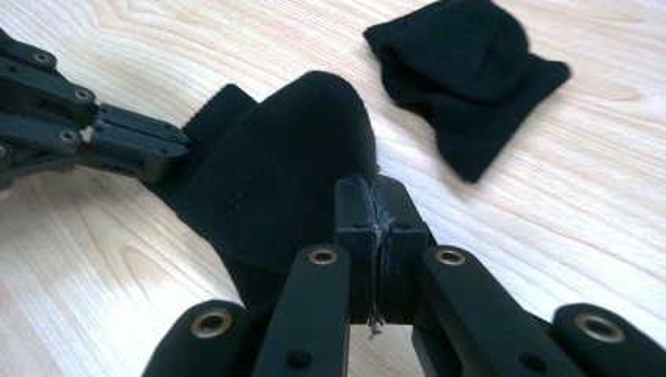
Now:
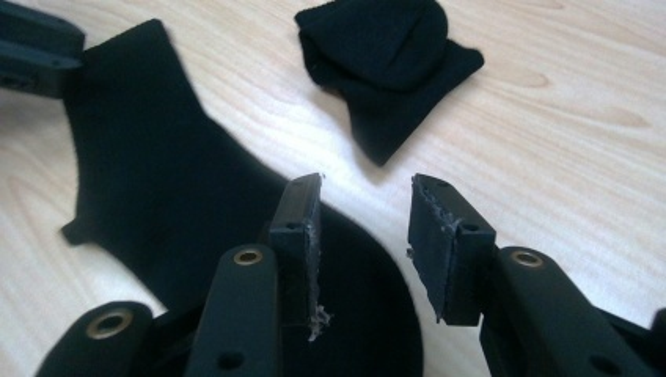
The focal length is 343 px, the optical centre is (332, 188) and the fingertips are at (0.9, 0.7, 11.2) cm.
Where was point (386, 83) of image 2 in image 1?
[476, 96]
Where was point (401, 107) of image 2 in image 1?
[491, 120]
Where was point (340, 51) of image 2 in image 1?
[424, 63]
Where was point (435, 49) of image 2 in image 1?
[522, 61]
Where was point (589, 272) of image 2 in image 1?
out of view
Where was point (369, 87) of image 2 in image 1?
[459, 99]
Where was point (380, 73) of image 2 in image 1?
[468, 85]
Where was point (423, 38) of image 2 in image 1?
[505, 51]
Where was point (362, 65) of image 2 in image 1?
[448, 77]
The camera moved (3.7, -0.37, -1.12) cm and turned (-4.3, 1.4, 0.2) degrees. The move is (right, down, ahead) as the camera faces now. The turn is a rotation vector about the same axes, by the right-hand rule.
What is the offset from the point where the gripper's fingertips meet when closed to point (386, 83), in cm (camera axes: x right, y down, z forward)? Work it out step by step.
In image 1: (476, 96)
Lens distortion: small
With the camera's turn undone = (476, 96) rotated by (4.3, -1.4, -0.2) degrees = (469, 68)
Parallax in x = 469 - 386 = 83 px
Pixels from centre = 469 - 332 = 137 px
Depth = (focal length * move right - pixels from centre * move ahead) / parallax = (343 * 3.7 - 137 * (-1.12)) / 83 = (1269.1 - (-153.44)) / 83 = 1422.54 / 83 = 17.1 cm
Right of the camera = (x - centre x) * depth / focal length = (386 - 332) * 17.1 / 343 = 2.7 cm
Down from the camera = (y - centre y) * depth / focal length = (83 - 188) * 17.1 / 343 = -5.2 cm
Offset = (right, down, depth) - fingertips = (2.7, -5.2, 17.1) - (0.9, 0.7, 11.2) = (1.8, -5.9, 5.9) cm
Between the fingers? no
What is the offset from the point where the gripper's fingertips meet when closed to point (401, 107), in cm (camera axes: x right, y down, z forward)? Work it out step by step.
In image 1: (491, 120)
Lens distortion: small
With the camera's turn undone = (491, 120) rotated by (4.3, -1.4, -0.2) degrees = (483, 93)
Parallax in x = 483 - 401 = 82 px
Pixels from centre = 483 - 332 = 151 px
Depth = (focal length * move right - pixels from centre * move ahead) / parallax = (343 * 3.7 - 151 * (-1.12)) / 82 = (1269.1 - (-169.12)) / 82 = 1438.22 / 82 = 17.5 cm
Right of the camera = (x - centre x) * depth / focal length = (401 - 332) * 17.5 / 343 = 3.5 cm
Down from the camera = (y - centre y) * depth / focal length = (107 - 188) * 17.5 / 343 = -4.1 cm
Offset = (right, down, depth) - fingertips = (3.5, -4.1, 17.5) - (0.9, 0.7, 11.2) = (2.6, -4.8, 6.3) cm
Between the fingers? no
